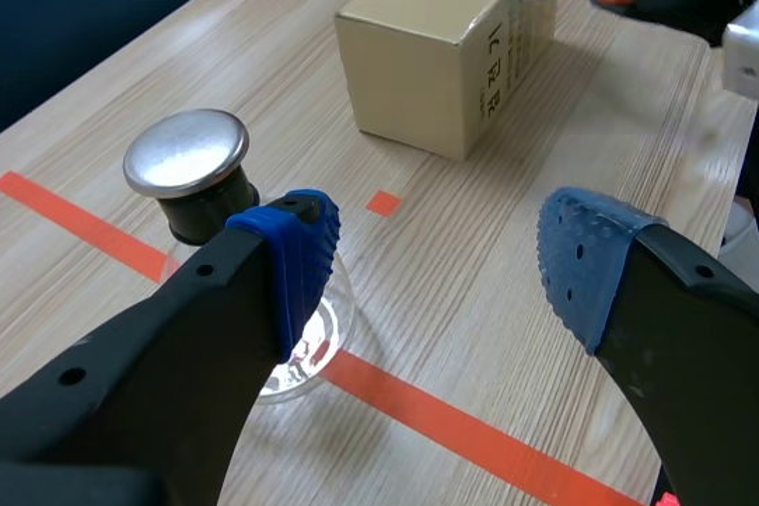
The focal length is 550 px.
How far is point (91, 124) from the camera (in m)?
0.509
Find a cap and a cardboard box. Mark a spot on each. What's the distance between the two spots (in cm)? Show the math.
Cap: at (189, 150), depth ≈ 21.4 cm
Cardboard box: at (439, 49), depth ≈ 34.2 cm
Difference across the image ≈ 12.9 cm
Depth difference = 34.2 − 21.4 = 12.8 cm
Straight-line distance = √(difference across the image² + depth difference²) = √(12.9² + 12.8²) = 18.2 cm
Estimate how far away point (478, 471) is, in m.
0.262
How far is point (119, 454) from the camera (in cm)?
6.8
